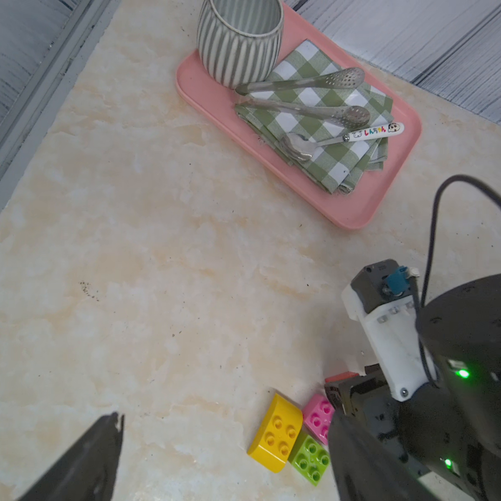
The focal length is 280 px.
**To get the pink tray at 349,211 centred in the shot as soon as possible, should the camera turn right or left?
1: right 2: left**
1

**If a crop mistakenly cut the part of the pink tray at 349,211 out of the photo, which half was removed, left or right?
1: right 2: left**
1

